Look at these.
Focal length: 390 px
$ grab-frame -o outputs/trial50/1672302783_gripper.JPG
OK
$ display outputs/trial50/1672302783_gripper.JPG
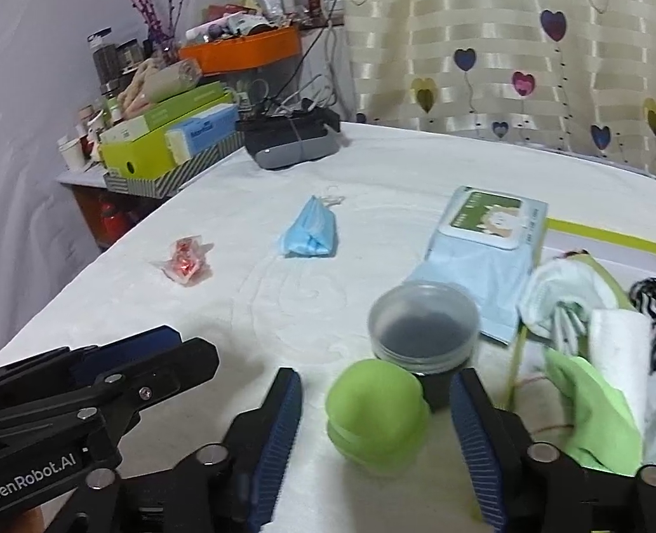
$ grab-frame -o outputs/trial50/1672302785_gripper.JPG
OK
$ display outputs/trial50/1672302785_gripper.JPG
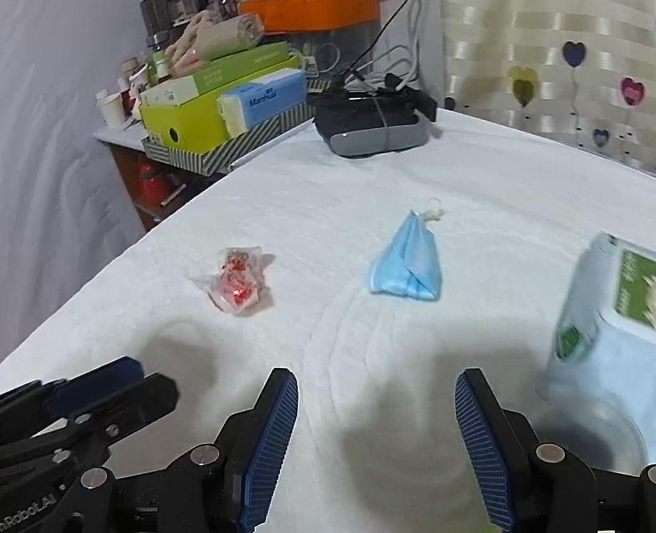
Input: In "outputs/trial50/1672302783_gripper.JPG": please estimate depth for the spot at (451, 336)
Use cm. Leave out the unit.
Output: 22.2
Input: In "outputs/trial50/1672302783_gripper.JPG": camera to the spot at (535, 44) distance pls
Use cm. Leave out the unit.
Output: 58.2
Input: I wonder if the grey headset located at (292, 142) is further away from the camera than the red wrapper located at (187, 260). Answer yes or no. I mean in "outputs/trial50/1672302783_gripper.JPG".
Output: yes
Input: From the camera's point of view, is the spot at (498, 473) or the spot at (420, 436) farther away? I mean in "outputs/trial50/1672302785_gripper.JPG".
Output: spot at (420, 436)
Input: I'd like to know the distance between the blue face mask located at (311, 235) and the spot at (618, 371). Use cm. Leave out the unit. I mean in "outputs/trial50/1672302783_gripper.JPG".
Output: 29.6
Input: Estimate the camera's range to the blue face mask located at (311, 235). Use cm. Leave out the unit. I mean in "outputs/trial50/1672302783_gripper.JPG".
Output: 38.8
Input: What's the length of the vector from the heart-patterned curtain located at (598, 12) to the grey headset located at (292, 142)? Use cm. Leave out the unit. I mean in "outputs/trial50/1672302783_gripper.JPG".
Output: 57.0
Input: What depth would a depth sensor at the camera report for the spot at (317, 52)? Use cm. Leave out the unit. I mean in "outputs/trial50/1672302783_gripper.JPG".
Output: 87.1
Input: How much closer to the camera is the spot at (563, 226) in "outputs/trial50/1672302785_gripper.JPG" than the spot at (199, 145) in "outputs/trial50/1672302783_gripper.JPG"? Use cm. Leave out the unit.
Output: 32.8
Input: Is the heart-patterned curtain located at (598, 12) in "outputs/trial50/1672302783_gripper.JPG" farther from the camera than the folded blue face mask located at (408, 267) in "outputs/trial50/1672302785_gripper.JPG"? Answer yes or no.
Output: yes
